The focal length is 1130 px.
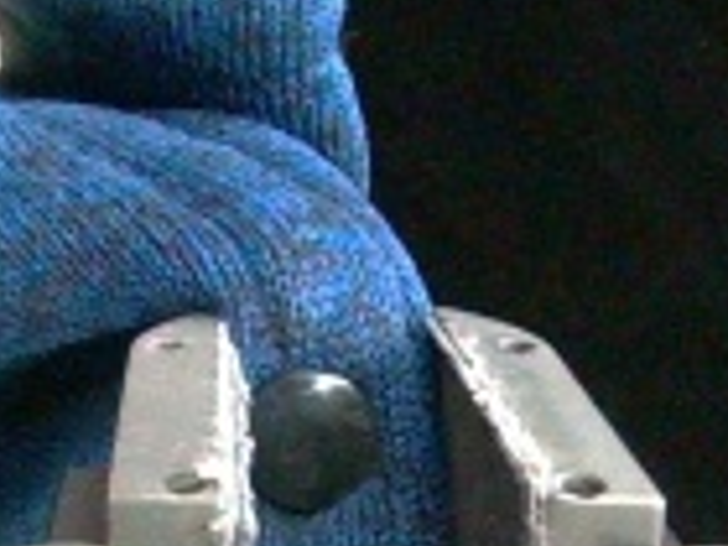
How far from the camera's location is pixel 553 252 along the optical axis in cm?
143.3

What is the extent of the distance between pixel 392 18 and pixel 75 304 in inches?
53.86

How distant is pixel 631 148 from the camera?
4.480ft

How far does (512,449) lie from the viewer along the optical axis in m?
0.09

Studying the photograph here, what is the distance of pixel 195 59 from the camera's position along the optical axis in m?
0.14

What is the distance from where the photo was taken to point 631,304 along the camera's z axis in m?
1.41

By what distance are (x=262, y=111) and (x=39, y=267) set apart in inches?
1.77

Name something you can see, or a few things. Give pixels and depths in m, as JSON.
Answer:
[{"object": "dark button", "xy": [309, 434], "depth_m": 0.107}]

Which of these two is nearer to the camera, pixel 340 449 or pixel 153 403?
pixel 153 403

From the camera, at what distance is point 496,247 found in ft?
4.79

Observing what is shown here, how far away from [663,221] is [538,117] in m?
0.19

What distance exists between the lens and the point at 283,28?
0.14m

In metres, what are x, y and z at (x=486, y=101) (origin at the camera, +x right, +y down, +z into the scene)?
(0.143, -0.208, 1.420)

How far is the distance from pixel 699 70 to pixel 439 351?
4.178ft

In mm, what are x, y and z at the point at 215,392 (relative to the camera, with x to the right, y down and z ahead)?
(-12, 10, 88)

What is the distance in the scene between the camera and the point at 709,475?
141.2 centimetres

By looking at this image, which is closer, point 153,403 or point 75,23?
point 153,403

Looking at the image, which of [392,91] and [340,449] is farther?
[392,91]
